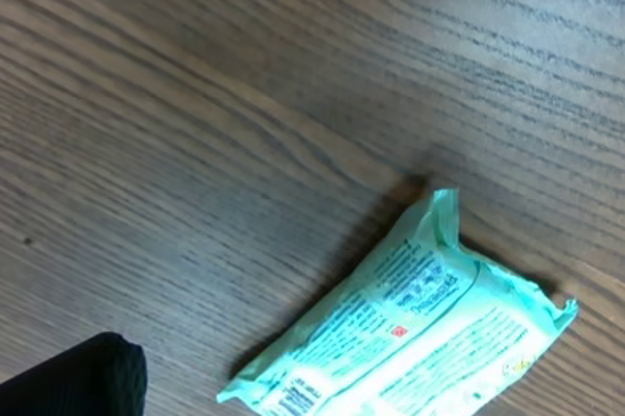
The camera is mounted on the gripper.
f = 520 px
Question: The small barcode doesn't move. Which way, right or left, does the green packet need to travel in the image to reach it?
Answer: left

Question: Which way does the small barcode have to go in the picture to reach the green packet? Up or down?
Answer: up

